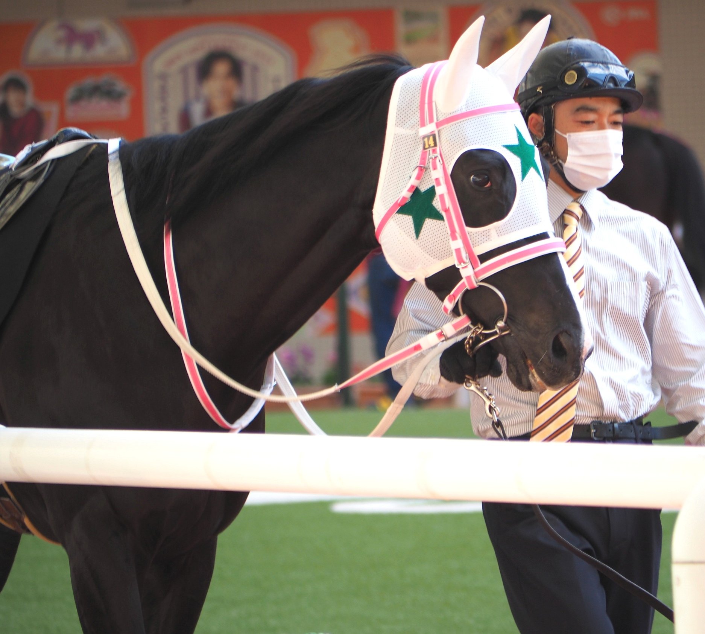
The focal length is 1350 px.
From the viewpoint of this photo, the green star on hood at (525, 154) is two hundred twelve centimetres away.
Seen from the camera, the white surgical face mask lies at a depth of two hundred forty-six centimetres.
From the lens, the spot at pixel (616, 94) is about two hundred forty-seven centimetres away.
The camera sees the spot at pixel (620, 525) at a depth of two hundred thirty-six centimetres.
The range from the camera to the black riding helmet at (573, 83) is two hundred forty-five centimetres.
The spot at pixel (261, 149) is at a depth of two hundred twenty-eight centimetres.
